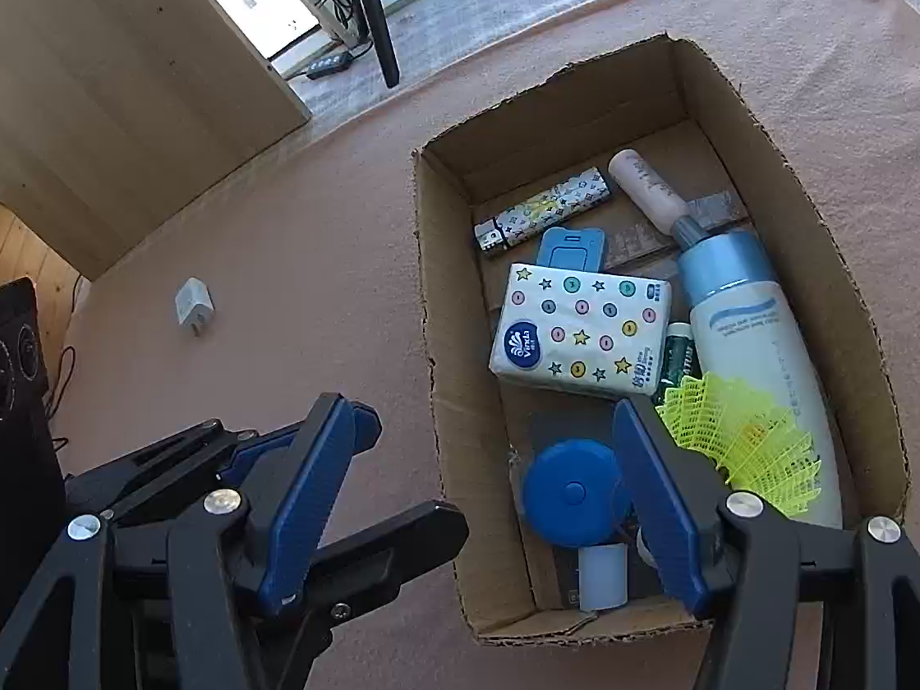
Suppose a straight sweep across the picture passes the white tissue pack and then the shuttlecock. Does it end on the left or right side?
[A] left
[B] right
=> B
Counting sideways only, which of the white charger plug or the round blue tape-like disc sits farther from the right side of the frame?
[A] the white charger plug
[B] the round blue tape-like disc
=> A
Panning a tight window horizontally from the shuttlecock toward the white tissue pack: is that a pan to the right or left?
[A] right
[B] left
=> B
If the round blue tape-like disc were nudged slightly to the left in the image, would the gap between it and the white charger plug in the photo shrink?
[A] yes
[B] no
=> A
